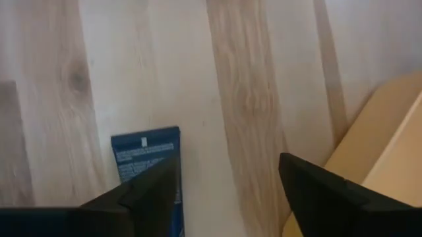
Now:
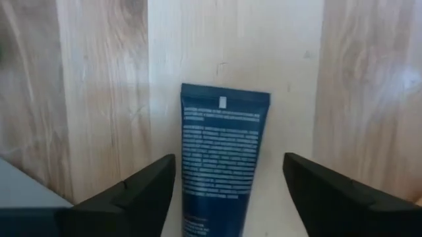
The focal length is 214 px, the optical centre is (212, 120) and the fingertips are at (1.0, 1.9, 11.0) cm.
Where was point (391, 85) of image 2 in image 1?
[273, 109]
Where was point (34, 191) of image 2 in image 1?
out of view
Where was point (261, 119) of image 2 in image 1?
[175, 146]
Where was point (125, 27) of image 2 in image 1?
[75, 101]
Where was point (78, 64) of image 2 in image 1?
[38, 134]
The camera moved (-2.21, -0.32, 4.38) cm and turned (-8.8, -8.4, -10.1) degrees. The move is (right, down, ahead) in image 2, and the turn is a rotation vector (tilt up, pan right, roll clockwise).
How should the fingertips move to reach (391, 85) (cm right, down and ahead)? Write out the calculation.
Same point in image 1: (273, 109)
Lens distortion: small
Corrected for the turn = (273, 109) rotated by (8.8, 8.4, 10.1) degrees = (314, 89)
Disparity in x = 314 - 391 = -77 px
Pixels from centre = 314 - 212 = 102 px
Depth = (focal length * move right - pixels from centre * move ahead) / disparity = (214 * (-2.21) - 102 * 4.38) / (-77) = (-472.94 - 446.76) / (-77) = -919.7 / (-77) = 11.9 cm
Right of the camera ≈ 10.1 cm
Down from the camera ≈ -2.0 cm
Offset = (right, down, depth) - fingertips = (10.1, -2.0, 11.9) - (1.0, 1.9, 11.0) = (9.1, -3.9, 0.9) cm
If I closed now, would that point be between the fingertips? no
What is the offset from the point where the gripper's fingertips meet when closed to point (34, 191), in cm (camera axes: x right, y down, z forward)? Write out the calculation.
Same point in image 1: out of view, so can't triangulate
Depth ≈ 10.1 cm
Right of the camera = (x - centre x) * depth / focal length = (34 - 212) * 10.1 / 214 = -8.4 cm
Down from the camera = (y - centre y) * depth / focal length = (191 - 120) * 10.1 / 214 = 3.4 cm
Offset = (right, down, depth) - fingertips = (-8.4, 3.4, 10.1) - (1.0, 1.9, 11.0) = (-9.4, 1.5, -0.9) cm
If I closed now, would that point be between the fingertips? no
